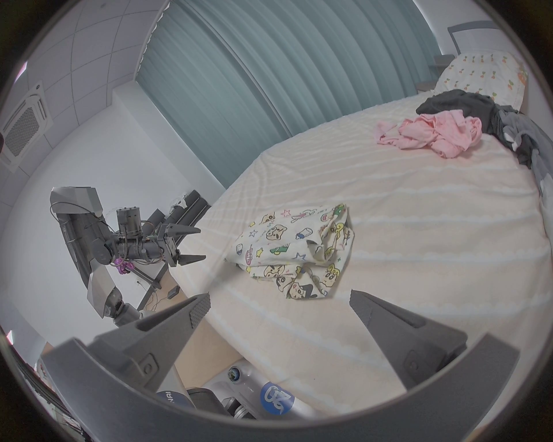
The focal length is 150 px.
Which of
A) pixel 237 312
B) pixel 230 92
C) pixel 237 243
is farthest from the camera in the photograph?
pixel 230 92

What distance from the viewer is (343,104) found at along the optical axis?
1061 millimetres

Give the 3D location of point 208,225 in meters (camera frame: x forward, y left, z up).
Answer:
(0.844, 0.405, -0.025)

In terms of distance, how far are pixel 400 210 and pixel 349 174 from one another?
0.694 feet

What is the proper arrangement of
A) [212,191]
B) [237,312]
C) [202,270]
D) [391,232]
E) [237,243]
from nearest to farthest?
[391,232] → [237,312] → [237,243] → [202,270] → [212,191]

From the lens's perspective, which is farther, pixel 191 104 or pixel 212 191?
pixel 212 191

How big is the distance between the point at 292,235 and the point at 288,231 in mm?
18

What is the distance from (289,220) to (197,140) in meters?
2.45

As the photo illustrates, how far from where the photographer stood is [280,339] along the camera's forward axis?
0.21 meters

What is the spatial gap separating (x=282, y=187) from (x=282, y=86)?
126.5 cm

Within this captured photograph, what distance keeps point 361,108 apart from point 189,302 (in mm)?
1635

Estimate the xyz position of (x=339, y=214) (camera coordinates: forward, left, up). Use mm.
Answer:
(296, -131, 14)

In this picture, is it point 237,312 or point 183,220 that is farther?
point 183,220

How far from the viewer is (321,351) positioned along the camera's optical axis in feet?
0.54

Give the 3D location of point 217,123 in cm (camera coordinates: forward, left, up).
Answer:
(167.8, 77.1, 128.7)

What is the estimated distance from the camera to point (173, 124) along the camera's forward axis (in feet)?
6.17

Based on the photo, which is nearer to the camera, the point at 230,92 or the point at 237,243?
the point at 237,243

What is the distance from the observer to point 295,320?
0.22 metres

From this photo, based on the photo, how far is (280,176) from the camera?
72.7 cm

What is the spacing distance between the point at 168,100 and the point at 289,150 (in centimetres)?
223.8

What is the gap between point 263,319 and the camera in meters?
0.25

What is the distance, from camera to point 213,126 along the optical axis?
1.73 meters

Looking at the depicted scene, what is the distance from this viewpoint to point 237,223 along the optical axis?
62.3cm
